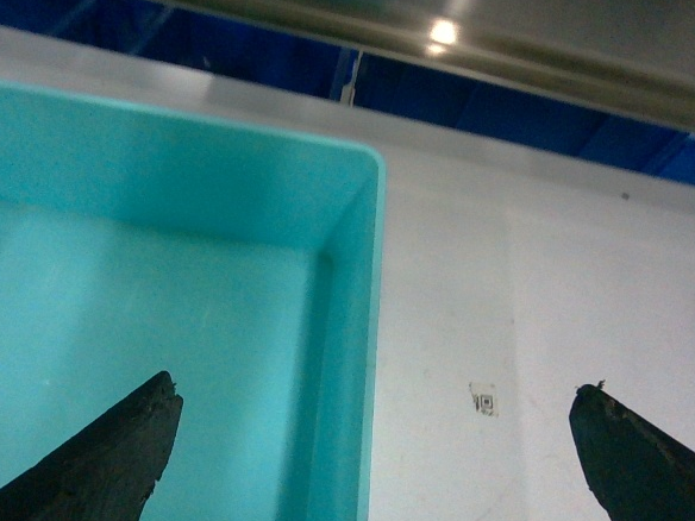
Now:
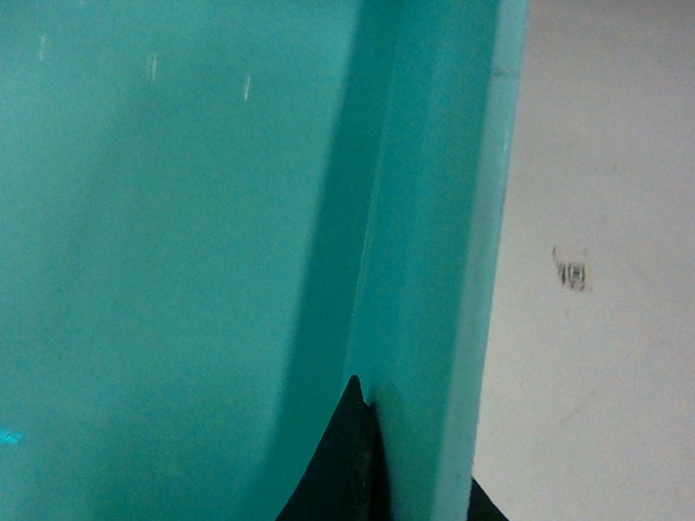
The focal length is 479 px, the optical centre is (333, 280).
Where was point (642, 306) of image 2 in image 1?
[534, 426]
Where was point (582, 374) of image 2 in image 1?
[492, 481]
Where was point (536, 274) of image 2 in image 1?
[457, 403]
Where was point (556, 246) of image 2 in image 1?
[471, 381]
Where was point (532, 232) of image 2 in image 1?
[454, 370]
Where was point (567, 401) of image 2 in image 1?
[481, 503]
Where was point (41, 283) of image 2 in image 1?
hidden
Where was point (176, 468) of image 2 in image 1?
out of view
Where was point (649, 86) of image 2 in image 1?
[535, 258]
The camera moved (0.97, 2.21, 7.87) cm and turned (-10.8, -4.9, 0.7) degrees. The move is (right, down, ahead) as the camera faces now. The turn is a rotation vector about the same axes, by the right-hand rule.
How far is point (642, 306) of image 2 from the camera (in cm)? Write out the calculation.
Match in image 1: (534, 426)
Lens distortion: small
Without the rotation = (534, 426) rotated by (10.8, 4.9, -0.7) degrees = (576, 333)
Disparity in x = 576 - 642 = -66 px
Pixels from centre = 576 - 333 = 243 px
Depth = (focal length * move right - pixels from centre * move ahead) / disparity = (479 * 0.97 - 243 * 7.87) / (-66) = (464.63 - 1912.41) / (-66) = -1447.78 / (-66) = 21.9 cm
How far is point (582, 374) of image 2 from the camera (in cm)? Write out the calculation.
Match in image 1: (492, 481)
Lens distortion: small
Without the rotation = (492, 481) rotated by (10.8, 4.9, -0.7) degrees = (530, 384)
Disparity in x = 530 - 582 = -52 px
Pixels from centre = 530 - 333 = 197 px
Depth = (focal length * move right - pixels from centre * move ahead) / disparity = (479 * 0.97 - 197 * 7.87) / (-52) = (464.63 - 1550.39) / (-52) = -1085.76 / (-52) = 20.9 cm
